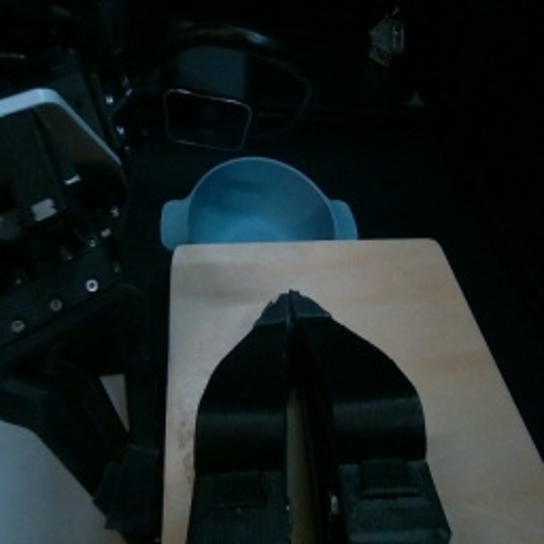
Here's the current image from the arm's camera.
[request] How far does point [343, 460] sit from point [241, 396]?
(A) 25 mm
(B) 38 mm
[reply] (A) 25 mm
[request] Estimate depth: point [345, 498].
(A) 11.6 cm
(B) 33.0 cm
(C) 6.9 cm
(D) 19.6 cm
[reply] (C) 6.9 cm
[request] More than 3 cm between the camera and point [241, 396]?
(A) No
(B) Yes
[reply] (B) Yes
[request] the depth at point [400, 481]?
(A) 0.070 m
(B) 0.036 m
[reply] (A) 0.070 m
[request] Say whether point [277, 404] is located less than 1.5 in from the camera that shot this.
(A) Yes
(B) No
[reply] (B) No
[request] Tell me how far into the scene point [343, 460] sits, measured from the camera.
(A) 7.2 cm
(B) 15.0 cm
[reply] (A) 7.2 cm
